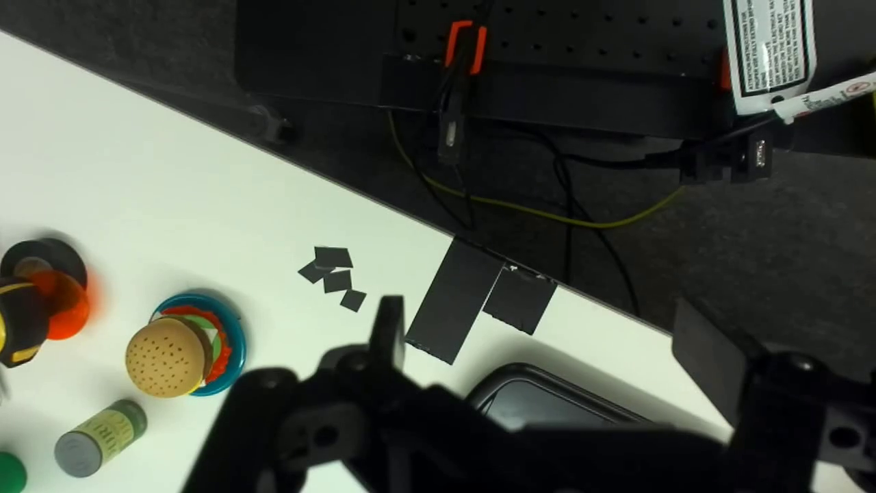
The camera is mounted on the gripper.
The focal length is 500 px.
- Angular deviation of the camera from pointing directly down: 10°
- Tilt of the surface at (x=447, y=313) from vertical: 90°
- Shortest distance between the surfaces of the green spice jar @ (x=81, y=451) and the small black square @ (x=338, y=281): 22 cm
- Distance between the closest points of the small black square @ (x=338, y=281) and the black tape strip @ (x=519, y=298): 12 cm
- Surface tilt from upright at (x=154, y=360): 82°
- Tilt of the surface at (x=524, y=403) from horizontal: 6°
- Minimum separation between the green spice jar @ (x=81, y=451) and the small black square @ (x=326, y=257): 23 cm
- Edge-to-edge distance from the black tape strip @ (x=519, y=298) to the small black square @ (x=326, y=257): 13 cm
